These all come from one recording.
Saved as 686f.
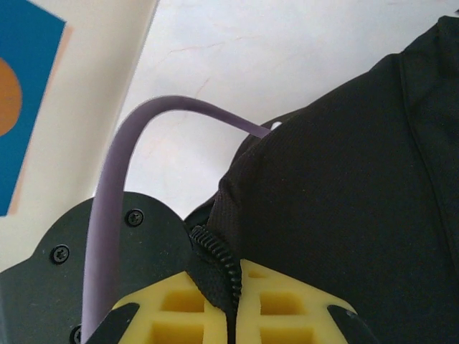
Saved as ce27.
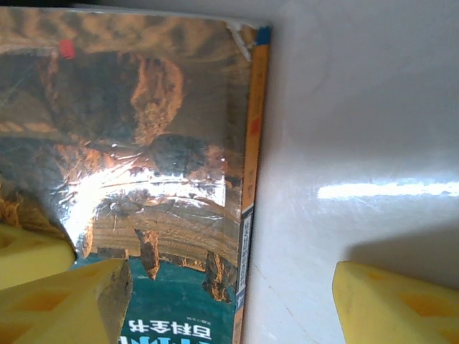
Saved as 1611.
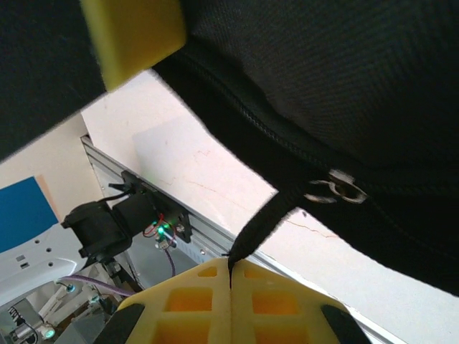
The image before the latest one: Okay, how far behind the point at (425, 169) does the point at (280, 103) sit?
2.1 cm

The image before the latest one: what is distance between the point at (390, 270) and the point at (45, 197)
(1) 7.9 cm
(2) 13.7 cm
2

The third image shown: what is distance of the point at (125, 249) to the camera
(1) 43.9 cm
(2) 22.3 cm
1

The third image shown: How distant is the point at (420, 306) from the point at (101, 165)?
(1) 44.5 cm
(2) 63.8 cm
2

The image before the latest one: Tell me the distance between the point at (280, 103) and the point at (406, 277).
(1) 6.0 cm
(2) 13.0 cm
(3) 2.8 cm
1

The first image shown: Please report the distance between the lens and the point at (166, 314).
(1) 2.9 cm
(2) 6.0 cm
2

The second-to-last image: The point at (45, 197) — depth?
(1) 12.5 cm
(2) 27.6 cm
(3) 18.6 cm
1

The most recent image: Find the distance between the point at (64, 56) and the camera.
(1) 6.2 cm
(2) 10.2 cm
1

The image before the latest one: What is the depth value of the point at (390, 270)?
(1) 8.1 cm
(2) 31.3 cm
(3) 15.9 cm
1

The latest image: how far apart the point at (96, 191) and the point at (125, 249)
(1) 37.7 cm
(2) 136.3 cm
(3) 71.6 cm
1

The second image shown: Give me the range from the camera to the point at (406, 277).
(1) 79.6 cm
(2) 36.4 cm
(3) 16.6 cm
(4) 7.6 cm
4

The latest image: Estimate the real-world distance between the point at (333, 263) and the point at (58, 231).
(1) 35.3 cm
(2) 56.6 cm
1

